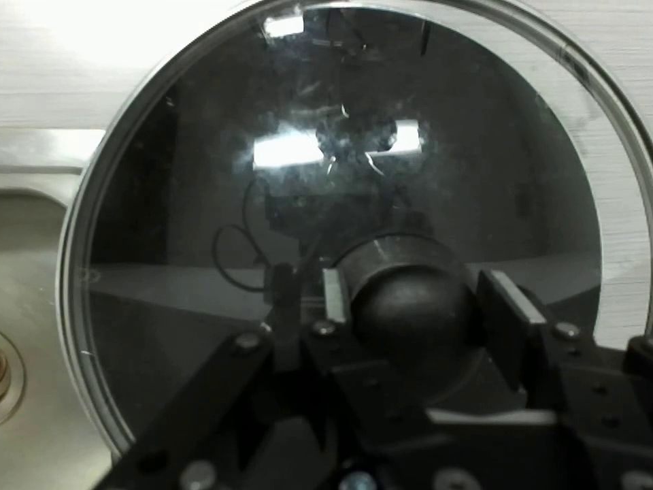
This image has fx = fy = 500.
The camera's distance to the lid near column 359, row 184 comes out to 204 mm.
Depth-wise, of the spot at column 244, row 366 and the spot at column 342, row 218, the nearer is the spot at column 244, row 366.
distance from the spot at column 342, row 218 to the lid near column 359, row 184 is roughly 15 mm
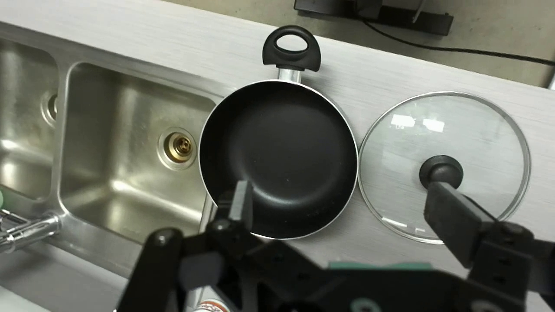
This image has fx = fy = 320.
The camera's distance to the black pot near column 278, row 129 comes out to 577 mm.
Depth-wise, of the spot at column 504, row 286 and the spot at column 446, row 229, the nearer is the spot at column 504, row 286.
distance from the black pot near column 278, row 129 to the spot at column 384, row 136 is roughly 184 mm
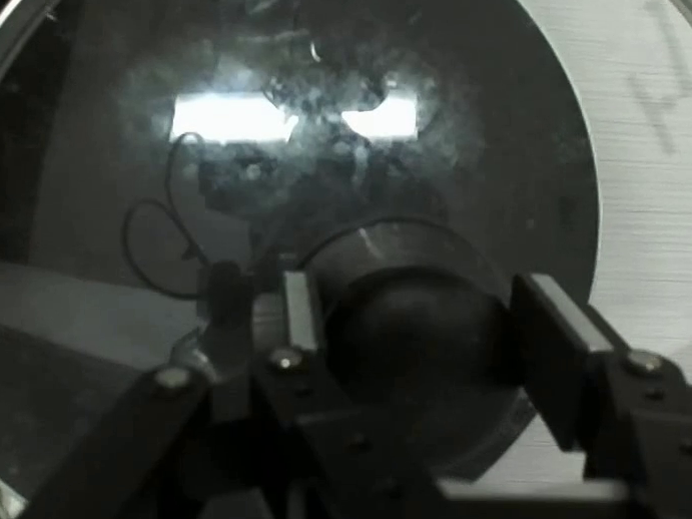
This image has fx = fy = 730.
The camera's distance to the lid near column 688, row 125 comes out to 384 mm.
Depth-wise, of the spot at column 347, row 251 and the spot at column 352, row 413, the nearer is the spot at column 352, row 413.
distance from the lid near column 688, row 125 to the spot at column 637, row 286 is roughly 87 mm
